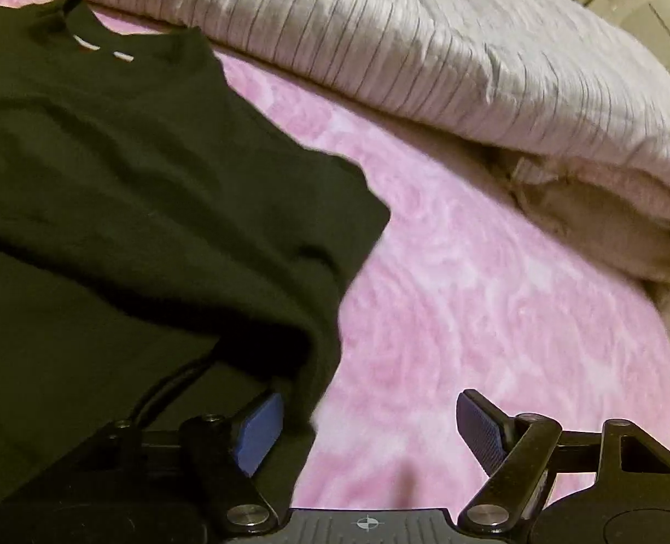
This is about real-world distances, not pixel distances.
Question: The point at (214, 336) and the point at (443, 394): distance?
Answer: 13.6 cm

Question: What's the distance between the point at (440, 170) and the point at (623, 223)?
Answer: 33.7 cm

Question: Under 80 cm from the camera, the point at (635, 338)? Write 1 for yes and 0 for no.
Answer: 1

